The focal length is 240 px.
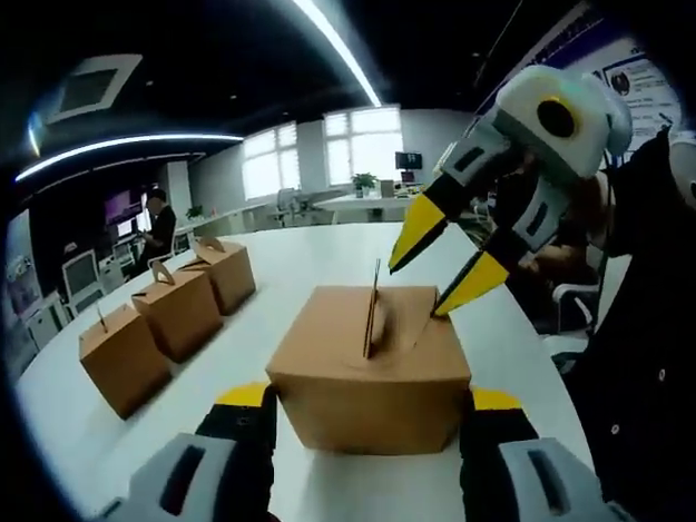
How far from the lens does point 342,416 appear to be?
9.9cm

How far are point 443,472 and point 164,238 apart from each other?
2518mm

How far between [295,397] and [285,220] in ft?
16.415

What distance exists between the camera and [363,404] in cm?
9.3

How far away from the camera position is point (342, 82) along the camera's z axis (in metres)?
3.142

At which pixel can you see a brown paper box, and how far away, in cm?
(368, 380), 8.8 cm

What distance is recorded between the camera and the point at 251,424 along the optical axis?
6.7 cm

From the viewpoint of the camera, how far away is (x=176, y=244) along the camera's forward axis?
3598 mm

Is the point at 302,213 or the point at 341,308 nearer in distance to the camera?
the point at 341,308

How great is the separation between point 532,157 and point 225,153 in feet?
21.501

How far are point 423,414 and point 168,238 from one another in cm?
249.3

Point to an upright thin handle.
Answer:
(373, 307)

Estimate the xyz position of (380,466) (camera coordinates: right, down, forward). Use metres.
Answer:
(0.019, 0.132, 0.107)

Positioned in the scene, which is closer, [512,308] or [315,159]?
[512,308]

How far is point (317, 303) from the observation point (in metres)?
0.153

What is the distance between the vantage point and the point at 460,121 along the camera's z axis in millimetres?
3840

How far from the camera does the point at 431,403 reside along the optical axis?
0.288 ft

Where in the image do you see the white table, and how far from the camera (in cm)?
[323,246], 64.5 cm

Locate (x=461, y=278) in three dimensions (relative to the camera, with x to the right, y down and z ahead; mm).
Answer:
(65, 9, 124)

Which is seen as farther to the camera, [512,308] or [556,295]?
[556,295]
